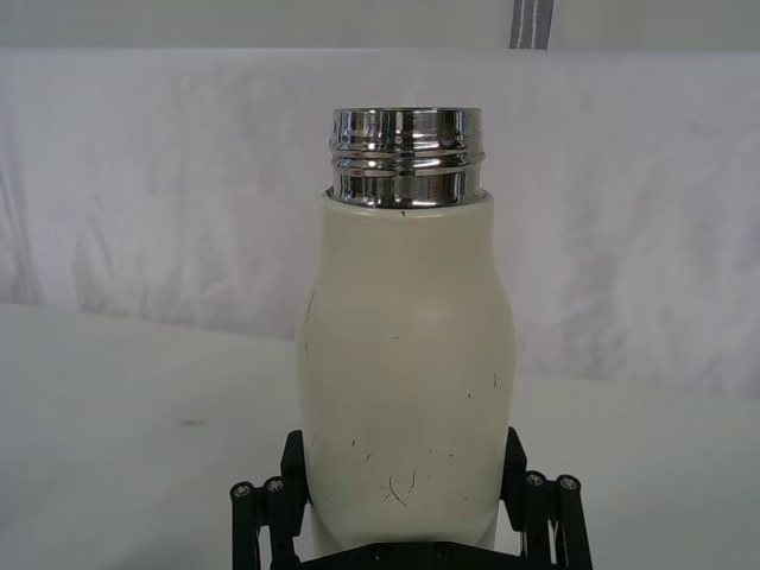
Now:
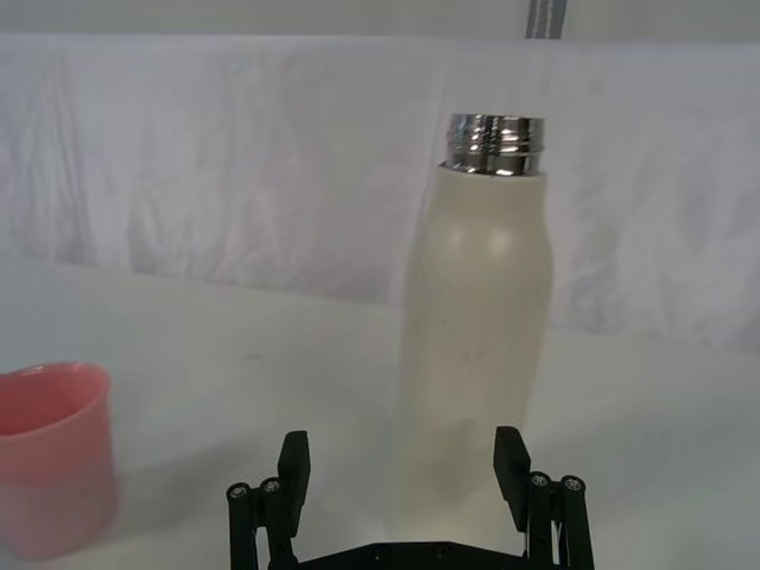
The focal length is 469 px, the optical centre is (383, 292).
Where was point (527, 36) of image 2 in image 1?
[511, 46]
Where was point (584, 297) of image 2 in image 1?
[579, 337]
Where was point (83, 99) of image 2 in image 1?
[21, 119]
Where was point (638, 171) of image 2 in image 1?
[637, 197]
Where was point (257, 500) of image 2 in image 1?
on the gripper
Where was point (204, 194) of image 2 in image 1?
[156, 223]
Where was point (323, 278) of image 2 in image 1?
[289, 315]
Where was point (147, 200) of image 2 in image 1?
[95, 229]
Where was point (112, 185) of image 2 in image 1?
[55, 214]
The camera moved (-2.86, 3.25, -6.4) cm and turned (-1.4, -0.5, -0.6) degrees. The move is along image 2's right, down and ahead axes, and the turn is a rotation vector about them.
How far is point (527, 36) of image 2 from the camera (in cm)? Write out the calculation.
In image 1: (511, 46)
Lens distortion: small
Without the rotation = (511, 46) rotated by (1.4, 0.5, 0.6) degrees = (520, 32)
Parallax in x = 520 − 527 = -7 px, too small to triangulate
Depth ≈ 67.2 cm
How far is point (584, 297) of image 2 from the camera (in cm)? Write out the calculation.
In image 1: (579, 337)
Lens distortion: small
Without the rotation = (579, 337) rotated by (1.4, 0.5, 0.6) degrees = (583, 328)
Parallax in y = 328 − 297 = 31 px
Pixels from centre = 328 − 292 = 36 px
Depth = (focal length × move down − pixels from centre × move ahead) / parallax = (469 × 3.25 − 36 × (-6.4)) / 31 = (1524.25 − (-230.4)) / 31 = 1754.65 / 31 = 56.6 cm
